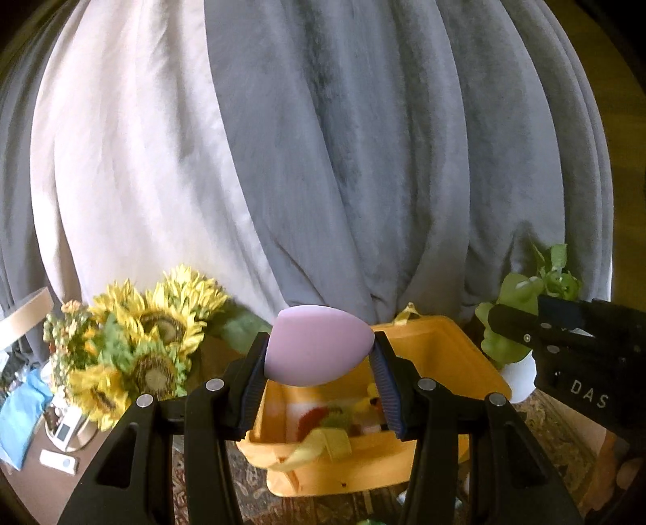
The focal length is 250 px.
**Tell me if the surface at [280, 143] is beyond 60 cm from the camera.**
No.

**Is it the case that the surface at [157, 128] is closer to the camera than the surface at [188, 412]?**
No.

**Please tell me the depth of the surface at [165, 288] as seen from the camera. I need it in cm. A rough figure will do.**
25 cm.

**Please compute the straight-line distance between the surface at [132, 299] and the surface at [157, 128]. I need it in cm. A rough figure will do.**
23 cm.

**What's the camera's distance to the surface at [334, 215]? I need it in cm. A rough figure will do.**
30 cm.

